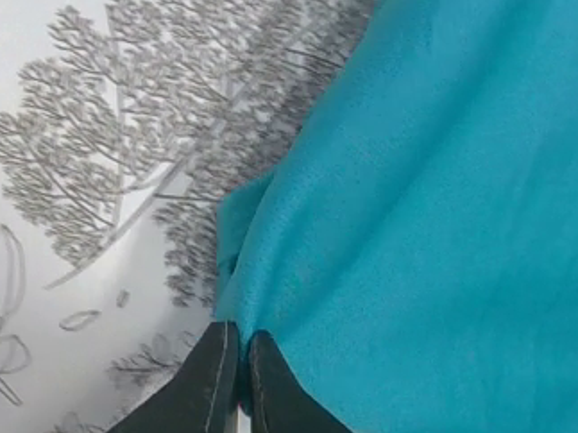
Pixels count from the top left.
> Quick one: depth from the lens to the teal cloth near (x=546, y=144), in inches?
8.2 inches
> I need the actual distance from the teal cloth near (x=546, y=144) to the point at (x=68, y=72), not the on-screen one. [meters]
0.135 meters
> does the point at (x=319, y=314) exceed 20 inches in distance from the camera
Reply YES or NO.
NO
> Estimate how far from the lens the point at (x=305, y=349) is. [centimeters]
17.1 centimeters
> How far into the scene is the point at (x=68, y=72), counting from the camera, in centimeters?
15.9 centimeters
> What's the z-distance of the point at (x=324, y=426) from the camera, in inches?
3.5 inches
